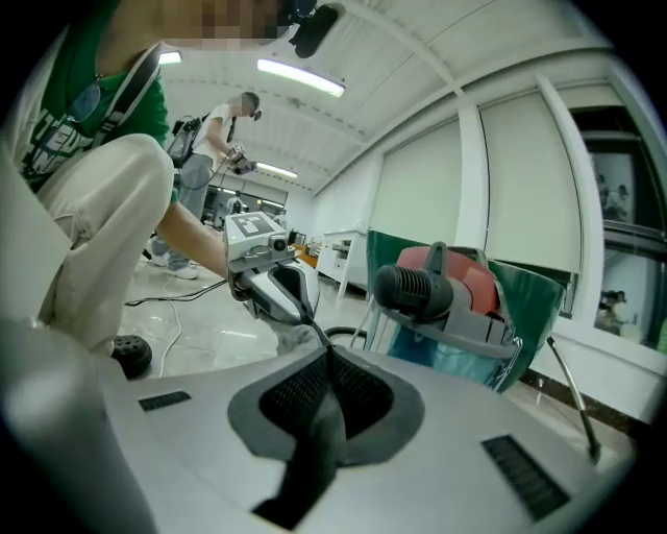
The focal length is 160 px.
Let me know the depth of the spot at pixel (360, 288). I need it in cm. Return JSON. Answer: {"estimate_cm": 231.4}
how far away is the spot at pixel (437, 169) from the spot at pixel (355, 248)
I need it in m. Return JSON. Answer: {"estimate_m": 1.395}
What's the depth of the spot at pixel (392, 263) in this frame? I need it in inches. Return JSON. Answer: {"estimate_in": 32.5}
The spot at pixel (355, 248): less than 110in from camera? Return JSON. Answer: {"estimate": true}
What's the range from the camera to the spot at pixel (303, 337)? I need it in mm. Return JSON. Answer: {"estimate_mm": 142}
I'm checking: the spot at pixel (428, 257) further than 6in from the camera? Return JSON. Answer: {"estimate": true}
